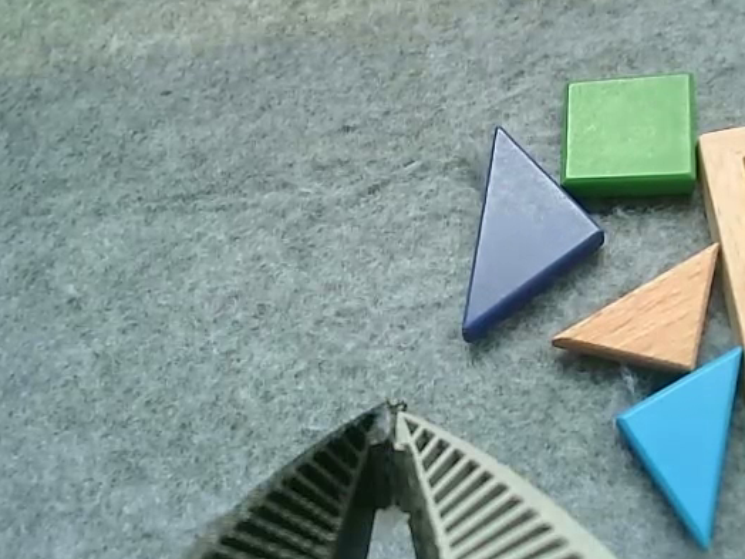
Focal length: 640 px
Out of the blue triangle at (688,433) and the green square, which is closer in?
The blue triangle is closer to the camera.
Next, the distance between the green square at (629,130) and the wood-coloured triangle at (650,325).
The distance is about 5.6 centimeters.
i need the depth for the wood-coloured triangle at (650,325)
Roughly 15.6 centimeters.
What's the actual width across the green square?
I'd put it at 3.4 centimeters.
